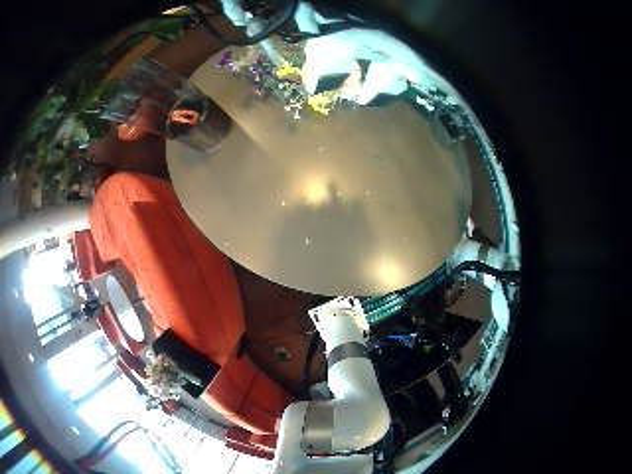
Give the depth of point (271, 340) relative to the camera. 1278 mm
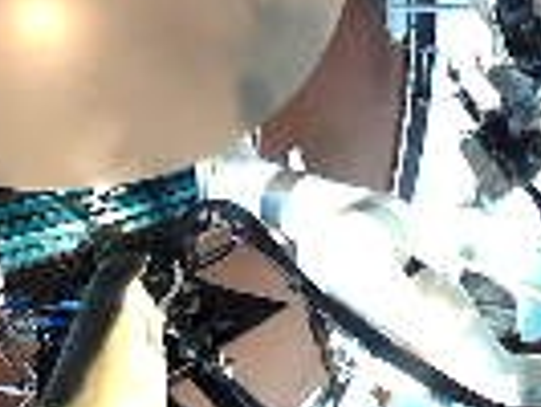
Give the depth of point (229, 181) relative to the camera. 476 mm
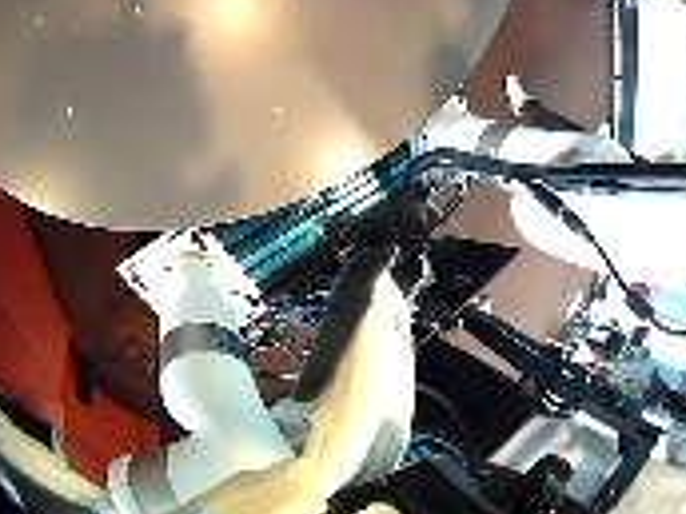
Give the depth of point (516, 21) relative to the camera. 1087 mm
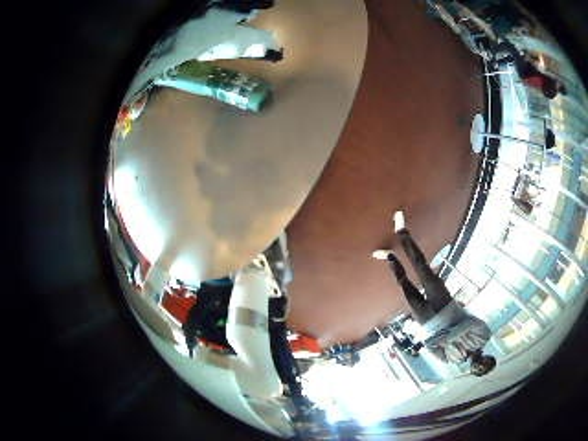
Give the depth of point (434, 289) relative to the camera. 860 mm
